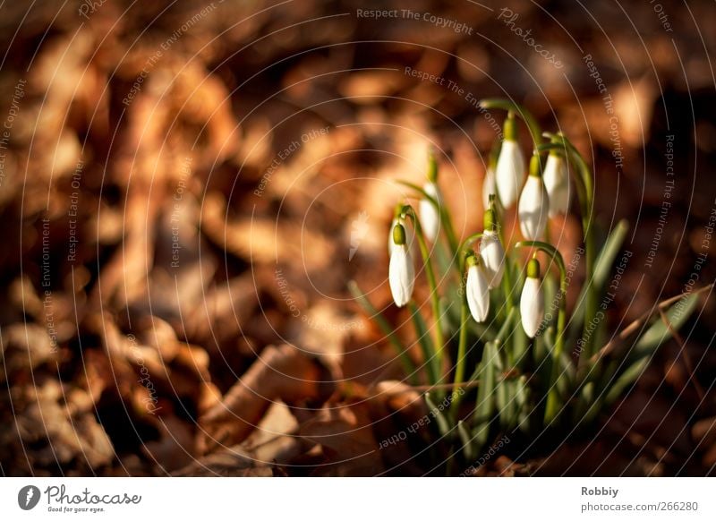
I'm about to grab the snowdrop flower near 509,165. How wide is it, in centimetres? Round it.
~1 cm.
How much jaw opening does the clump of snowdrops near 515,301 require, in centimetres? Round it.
~11 cm.
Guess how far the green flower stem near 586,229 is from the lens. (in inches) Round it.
~15 in.
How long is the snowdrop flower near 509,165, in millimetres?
~30 mm.
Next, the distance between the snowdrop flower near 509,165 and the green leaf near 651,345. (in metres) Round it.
~0.08 m.
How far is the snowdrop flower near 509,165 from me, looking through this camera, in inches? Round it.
~14 in.
